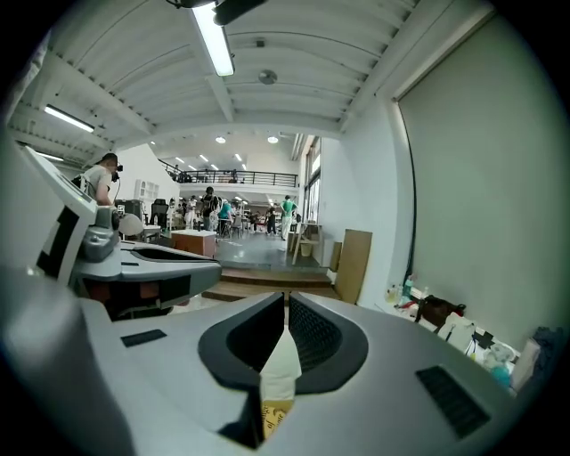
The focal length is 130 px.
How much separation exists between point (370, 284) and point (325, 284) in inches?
31.16

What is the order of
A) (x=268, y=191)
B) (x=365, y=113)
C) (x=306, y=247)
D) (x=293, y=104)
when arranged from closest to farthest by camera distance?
(x=365, y=113) < (x=293, y=104) < (x=306, y=247) < (x=268, y=191)

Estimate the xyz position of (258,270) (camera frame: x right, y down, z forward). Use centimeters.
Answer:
(-39.9, 71.6, 216.6)

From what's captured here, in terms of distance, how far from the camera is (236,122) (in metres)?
1.912

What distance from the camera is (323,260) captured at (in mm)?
2310

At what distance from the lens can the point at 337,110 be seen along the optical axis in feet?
5.608

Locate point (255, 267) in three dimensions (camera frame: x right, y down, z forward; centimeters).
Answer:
(-47.1, 68.9, 222.4)

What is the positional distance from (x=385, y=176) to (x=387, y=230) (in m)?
0.552

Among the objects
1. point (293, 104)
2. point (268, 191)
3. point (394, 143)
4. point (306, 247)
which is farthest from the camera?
point (268, 191)

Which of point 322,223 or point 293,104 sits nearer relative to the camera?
point 293,104

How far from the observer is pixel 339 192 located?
7.480ft

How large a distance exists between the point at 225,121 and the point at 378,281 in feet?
10.488

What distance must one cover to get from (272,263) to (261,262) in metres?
0.195

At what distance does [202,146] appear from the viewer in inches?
187.35

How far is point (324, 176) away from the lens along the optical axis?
10.224ft

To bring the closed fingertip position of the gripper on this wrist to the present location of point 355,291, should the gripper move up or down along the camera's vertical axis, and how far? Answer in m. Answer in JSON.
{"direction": "down", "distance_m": 0.745}

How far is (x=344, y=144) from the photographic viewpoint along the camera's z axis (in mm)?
2052

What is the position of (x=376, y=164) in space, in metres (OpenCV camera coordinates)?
(1.068, -0.721, 1.267)

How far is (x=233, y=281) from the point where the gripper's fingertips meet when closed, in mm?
2035

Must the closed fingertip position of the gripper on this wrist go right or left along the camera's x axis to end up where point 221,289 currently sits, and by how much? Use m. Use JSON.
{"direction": "left", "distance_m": 0.816}

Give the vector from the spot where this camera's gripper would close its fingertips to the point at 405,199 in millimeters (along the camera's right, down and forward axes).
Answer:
(1165, -321, 883)

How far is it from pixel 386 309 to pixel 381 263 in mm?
454

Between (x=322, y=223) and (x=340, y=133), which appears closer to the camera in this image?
(x=340, y=133)

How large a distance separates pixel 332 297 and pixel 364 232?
965 mm

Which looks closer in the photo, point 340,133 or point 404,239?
point 404,239

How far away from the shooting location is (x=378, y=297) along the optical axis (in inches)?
43.69

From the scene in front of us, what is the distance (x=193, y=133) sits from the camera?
202.0 centimetres
